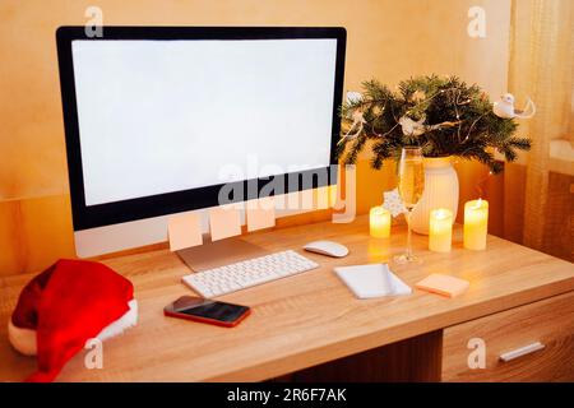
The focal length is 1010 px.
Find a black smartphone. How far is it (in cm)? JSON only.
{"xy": [207, 311], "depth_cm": 184.3}
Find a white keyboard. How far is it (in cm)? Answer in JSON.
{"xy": [248, 273], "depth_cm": 202.2}
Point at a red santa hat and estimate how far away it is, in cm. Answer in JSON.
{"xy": [69, 313], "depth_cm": 170.5}
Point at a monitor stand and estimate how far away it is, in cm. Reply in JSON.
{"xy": [220, 254], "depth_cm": 213.3}
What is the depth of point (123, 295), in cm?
178.7
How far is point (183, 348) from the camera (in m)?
1.74
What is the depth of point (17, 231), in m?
2.07
